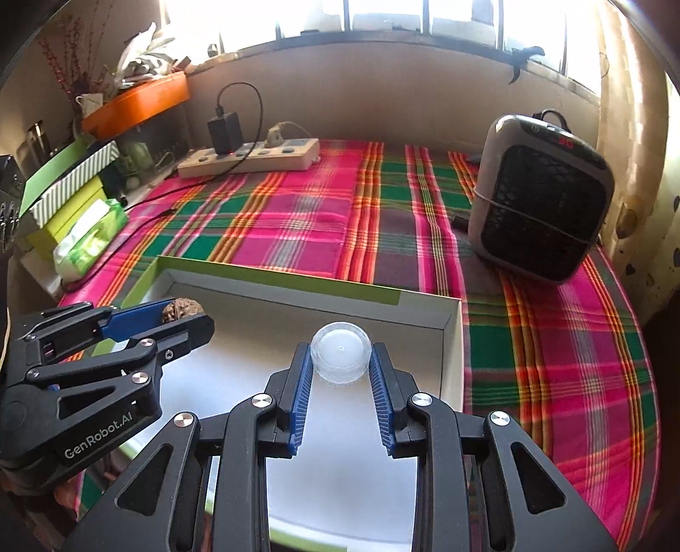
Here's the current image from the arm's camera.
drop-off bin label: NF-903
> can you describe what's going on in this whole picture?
a black two-fingered gripper reaches over a shallow open box on a table with a bright plaid cloth, and a second gripper comes in from the left. behind them are a power strip, a boxy device and some clutter near a sunny window.
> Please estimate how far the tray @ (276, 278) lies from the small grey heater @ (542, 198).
19.9 cm
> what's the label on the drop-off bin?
the drop-off bin is labeled NF-903.
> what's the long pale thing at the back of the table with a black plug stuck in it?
it's a power strip.
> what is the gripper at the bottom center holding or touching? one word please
cap
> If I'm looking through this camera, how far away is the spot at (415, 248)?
22.6 cm
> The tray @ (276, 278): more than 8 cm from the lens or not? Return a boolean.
True
